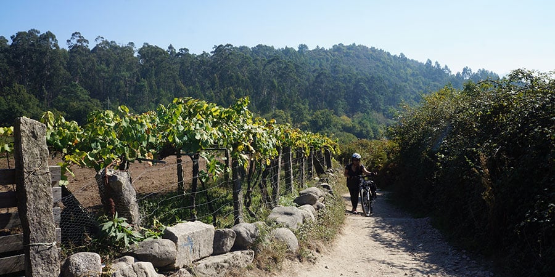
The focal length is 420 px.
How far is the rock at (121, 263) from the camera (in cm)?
403.5
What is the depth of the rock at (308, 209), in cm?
863.7
